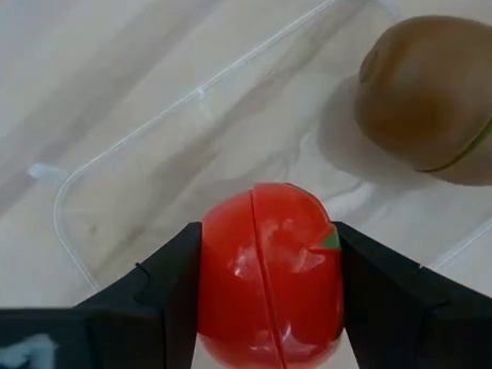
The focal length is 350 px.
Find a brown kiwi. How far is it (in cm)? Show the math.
Position in the image: (463, 100)
Opposite edges: (435, 176), (491, 26)
Size in the image = √((491 − 435)² + (176 − 26)²) = 160 px
True size ≈ 4.9 cm
Distance = focal length × true size / size in the image = 350 × 4.9 / 160 = 10.7 cm
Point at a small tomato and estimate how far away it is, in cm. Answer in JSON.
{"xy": [269, 272], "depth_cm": 8.0}
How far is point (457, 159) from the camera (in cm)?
11.0
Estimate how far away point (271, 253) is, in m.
0.082
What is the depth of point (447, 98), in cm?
10.4
